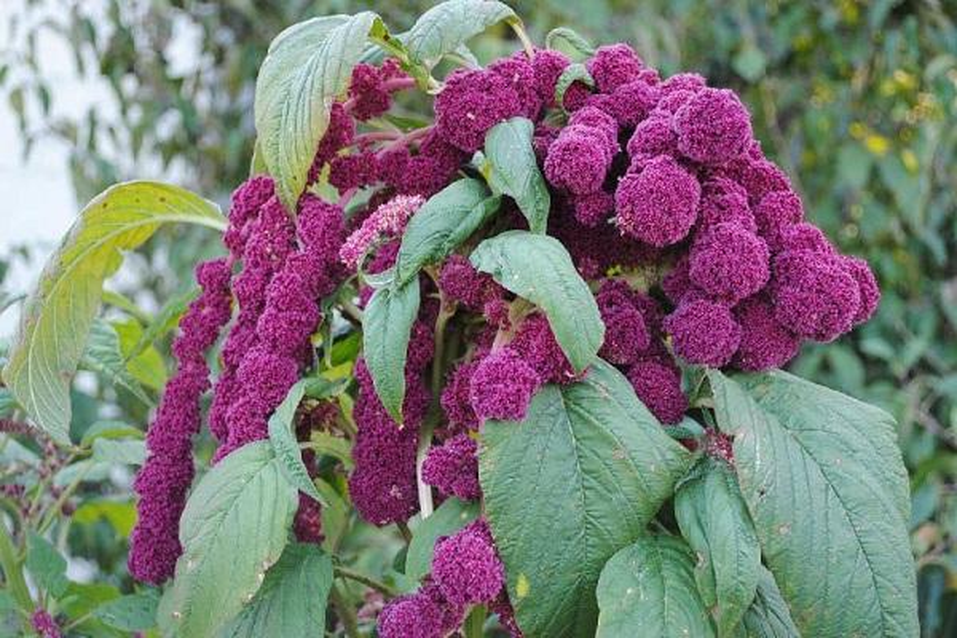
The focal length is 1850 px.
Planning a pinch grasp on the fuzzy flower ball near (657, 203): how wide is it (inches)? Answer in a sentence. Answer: The real width of the fuzzy flower ball near (657, 203) is roughly 1.5 inches.
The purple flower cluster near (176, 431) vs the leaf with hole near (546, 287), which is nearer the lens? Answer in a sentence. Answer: Looking at the purple flower cluster near (176, 431) and the leaf with hole near (546, 287), the camera sits closer to the leaf with hole.
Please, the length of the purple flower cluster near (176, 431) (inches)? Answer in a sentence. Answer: Taking its longest dimension, the purple flower cluster near (176, 431) measures about 6.7 inches.
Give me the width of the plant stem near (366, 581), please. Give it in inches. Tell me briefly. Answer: For the plant stem near (366, 581), the width is 0.2 inches.
